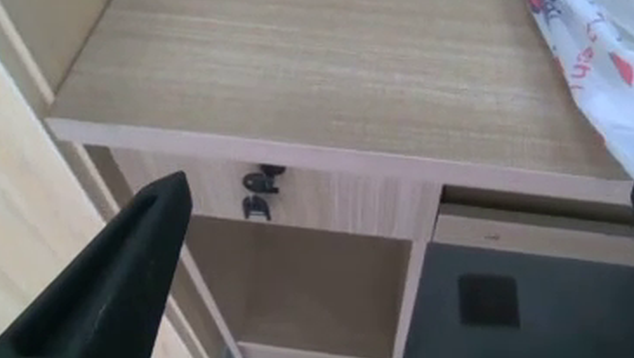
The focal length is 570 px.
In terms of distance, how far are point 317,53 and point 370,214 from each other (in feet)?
0.484

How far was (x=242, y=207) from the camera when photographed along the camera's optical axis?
1.719 ft

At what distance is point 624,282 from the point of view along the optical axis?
3.596ft

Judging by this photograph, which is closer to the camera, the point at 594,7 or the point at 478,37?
the point at 594,7

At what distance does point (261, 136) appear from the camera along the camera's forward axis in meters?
0.431

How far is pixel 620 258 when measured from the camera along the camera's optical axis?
0.511 metres

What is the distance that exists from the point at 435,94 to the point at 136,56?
0.810ft

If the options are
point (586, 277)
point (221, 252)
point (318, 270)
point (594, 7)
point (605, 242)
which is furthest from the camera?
point (586, 277)

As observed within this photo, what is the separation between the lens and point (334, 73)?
47.0cm

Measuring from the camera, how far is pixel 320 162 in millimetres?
436

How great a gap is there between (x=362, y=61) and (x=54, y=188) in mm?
305

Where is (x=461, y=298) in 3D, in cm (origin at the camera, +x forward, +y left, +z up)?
(108.8, -28.2, -23.2)

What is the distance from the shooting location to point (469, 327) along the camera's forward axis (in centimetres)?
105.2

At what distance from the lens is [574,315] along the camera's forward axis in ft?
3.467

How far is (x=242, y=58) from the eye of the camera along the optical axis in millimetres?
484

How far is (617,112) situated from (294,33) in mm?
266

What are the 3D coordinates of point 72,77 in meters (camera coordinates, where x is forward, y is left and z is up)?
(0.478, 0.195, 0.081)

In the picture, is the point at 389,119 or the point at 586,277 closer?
the point at 389,119

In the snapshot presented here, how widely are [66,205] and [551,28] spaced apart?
46.5 cm

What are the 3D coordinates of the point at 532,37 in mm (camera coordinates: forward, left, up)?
(492, -187, 123)

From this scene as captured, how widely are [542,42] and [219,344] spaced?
71.3cm

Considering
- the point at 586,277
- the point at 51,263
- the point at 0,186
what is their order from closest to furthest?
the point at 0,186, the point at 51,263, the point at 586,277

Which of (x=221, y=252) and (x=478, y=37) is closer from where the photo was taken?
(x=478, y=37)
